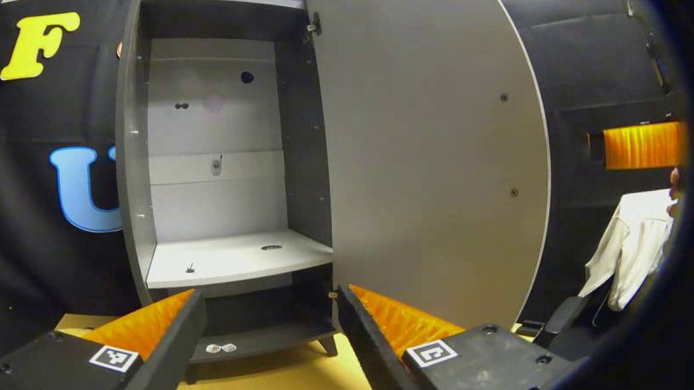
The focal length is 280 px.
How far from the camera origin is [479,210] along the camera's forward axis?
0.922ft

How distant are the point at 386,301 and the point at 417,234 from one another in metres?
0.234

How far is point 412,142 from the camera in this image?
347mm

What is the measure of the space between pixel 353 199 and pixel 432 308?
0.780ft

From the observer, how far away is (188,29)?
0.485 meters

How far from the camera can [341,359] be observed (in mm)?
583

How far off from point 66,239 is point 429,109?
3.161 feet

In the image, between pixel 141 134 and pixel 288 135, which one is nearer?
pixel 141 134

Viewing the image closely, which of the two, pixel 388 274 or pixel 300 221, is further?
pixel 300 221

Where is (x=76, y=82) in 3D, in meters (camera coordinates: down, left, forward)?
(-0.373, 0.793, 0.470)

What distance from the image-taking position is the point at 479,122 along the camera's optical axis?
0.263 m

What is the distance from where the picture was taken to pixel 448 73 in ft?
0.909

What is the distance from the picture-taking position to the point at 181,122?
0.583 metres

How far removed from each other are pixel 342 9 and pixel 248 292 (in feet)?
2.574

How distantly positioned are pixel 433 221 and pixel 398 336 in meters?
0.250

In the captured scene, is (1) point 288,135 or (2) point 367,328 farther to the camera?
(1) point 288,135

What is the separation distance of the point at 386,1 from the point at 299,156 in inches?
17.53

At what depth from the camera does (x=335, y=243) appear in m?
0.521

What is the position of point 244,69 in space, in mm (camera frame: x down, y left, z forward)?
(-397, 270, 662)

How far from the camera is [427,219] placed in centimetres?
34.5

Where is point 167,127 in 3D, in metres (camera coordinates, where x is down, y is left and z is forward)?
(-0.187, 0.440, 0.563)
